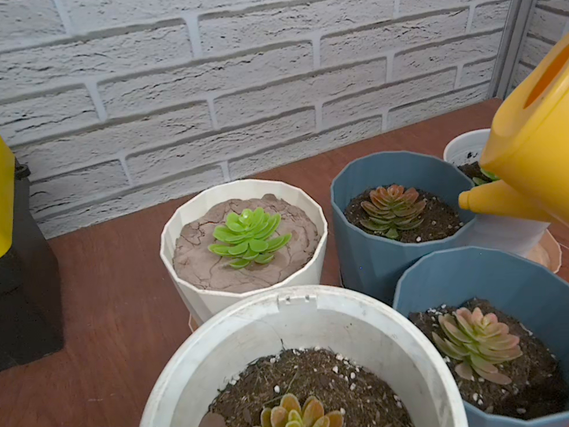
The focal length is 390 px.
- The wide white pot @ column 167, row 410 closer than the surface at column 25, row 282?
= Yes
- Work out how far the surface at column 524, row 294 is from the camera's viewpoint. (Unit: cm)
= 28.4
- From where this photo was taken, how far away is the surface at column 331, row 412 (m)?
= 0.224
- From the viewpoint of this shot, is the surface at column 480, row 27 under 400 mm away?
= No
